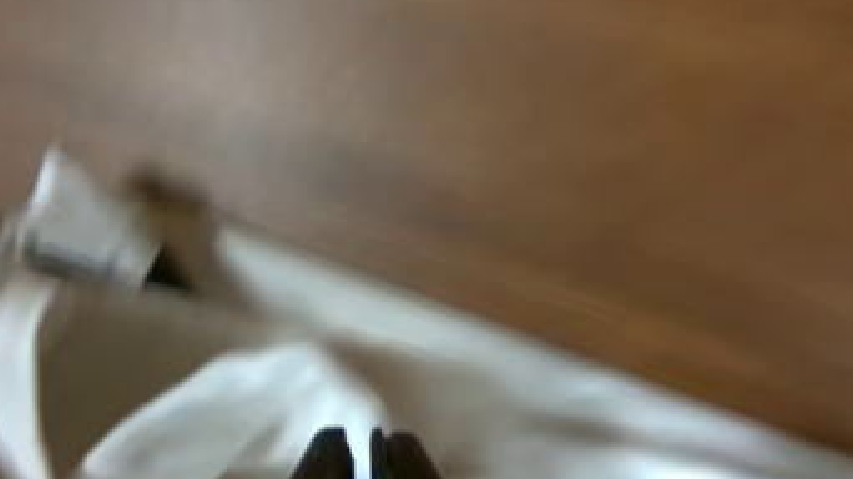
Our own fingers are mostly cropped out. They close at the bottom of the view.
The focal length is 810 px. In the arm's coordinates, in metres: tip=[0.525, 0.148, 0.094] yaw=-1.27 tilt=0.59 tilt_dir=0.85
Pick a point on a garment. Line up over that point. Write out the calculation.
Garment: at (123, 355)
Going straight down, the gripper lands at: (518, 350)
Error right in the image ≈ -0.083 m
Error up in the image ≈ -0.002 m
Image right, in the arm's axes = (cos(yaw), sin(yaw)) = (cos(-1.27), sin(-1.27)) = (0.296, -0.955)
Image up, in the arm's axes = (-sin(yaw), cos(yaw)) = (0.955, 0.296)
Move = error right · image right + error up · image up = -0.083 · (0.296, -0.955) + (-0.002) · (0.955, 0.296) = (-0.026, 0.079) m
New position = tip + move = (0.525, 0.148) + (-0.026, 0.079) = (0.499, 0.227) m
Distance to move = √((-0.026)² + 0.079²) = 0.083 m
Already lined up (within 0.02 m)? 0.083 ≥ 0.02, so no
